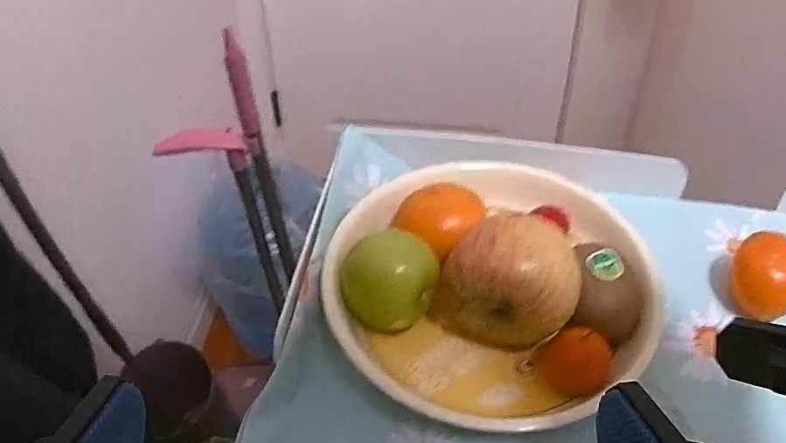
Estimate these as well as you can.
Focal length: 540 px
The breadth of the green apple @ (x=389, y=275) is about 2.0 in.
